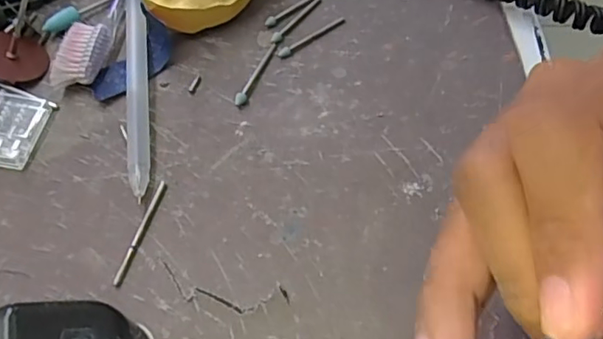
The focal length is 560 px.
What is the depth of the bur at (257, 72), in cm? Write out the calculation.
Endpoints: (273, 43), (237, 107)
Actual size ≈ 3.5 cm
Size in pixels = √((273 - 237)² + (107 - 43)²) = 73 px
Distance from the camera = focal length · actual size / size in pixels = 560 · 3.5 / 73 = 26.8 cm
